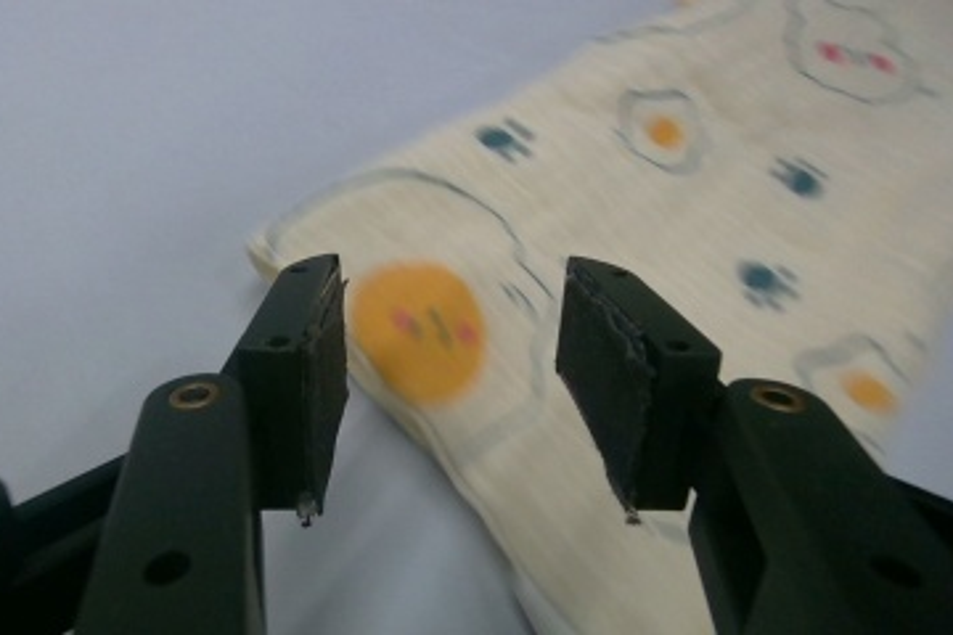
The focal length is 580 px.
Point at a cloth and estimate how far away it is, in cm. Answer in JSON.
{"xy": [737, 154], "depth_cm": 20.1}
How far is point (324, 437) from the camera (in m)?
0.090
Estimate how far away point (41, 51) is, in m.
0.193
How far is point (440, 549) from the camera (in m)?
0.129
